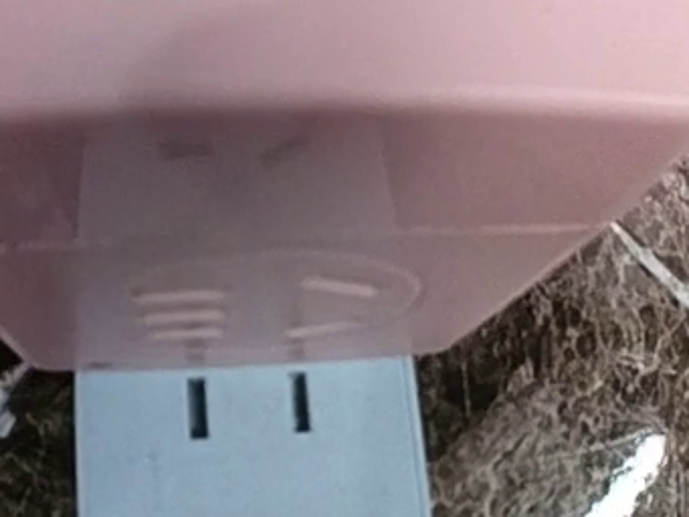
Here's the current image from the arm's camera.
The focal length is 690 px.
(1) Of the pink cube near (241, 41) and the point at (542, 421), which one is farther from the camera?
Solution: point at (542, 421)
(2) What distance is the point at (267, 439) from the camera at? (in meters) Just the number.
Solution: 0.082
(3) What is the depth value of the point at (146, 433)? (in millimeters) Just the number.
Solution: 80
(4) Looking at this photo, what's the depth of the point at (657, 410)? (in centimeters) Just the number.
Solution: 12.3
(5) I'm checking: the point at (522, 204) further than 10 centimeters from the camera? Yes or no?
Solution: No.
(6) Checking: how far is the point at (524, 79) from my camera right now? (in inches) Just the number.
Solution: 1.3
